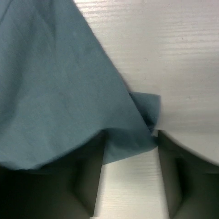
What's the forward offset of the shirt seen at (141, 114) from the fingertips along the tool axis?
Something like 16 millimeters.
